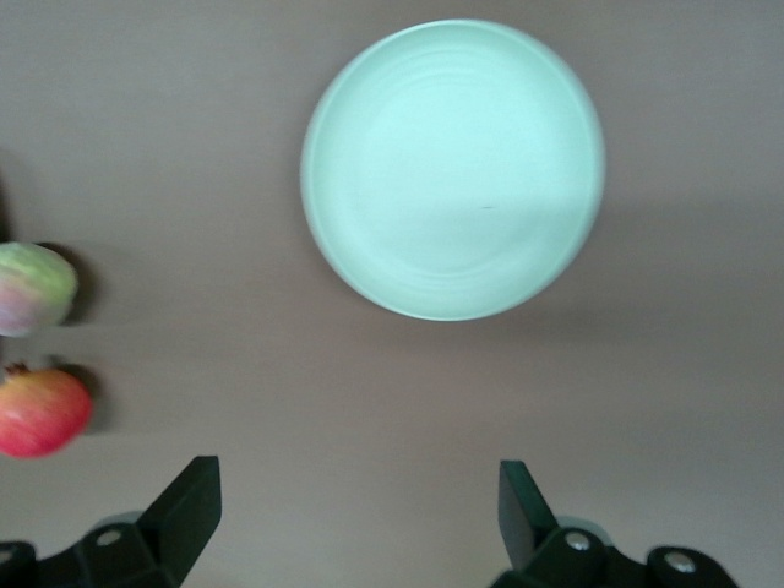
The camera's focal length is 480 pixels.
gripper lateral delta to the red fruit at <44, 403> (inches; use signs: + is left):
+11
L/R of the mint green plate at <453, 153> w.r.t. gripper:
right
axial distance tip to the red fruit at <44, 403> (inches):
9
tool tip to the mint green plate at <453, 153> along axis (inches):
9
Gripper-view vertical move to the mint green plate at <453, 153>:
up
